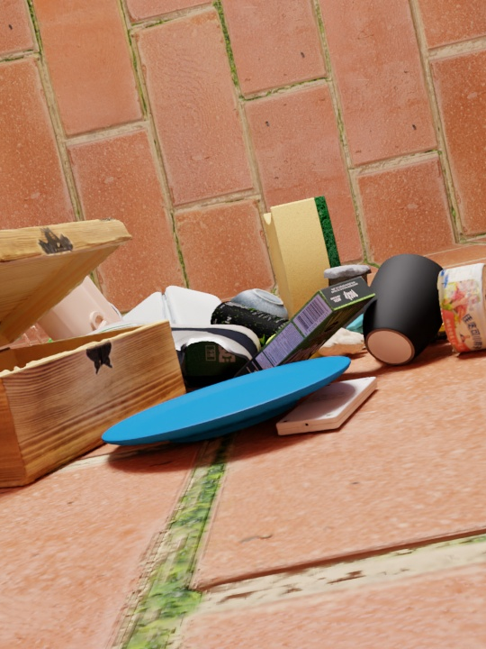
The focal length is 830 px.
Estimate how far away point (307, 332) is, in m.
0.833
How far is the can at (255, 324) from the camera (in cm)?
108.7
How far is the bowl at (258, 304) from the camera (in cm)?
121.6
